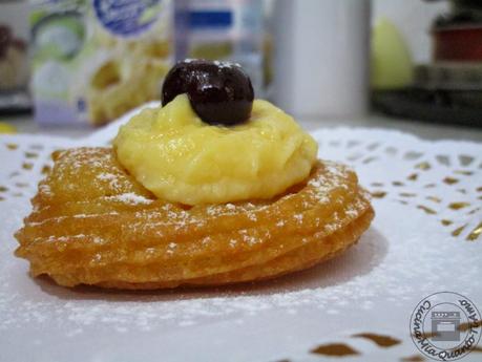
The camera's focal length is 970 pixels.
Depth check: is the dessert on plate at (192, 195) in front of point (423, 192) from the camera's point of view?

yes

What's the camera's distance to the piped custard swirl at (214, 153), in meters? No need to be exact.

Maybe 0.22 m.

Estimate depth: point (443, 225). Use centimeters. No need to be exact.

Roughly 25 cm from the viewpoint.

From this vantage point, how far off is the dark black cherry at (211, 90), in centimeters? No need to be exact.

Roughly 22 cm from the viewpoint.

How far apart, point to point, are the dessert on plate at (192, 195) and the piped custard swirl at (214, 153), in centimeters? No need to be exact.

Estimated: 1 cm.

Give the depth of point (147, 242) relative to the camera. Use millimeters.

It's about 208 mm away.

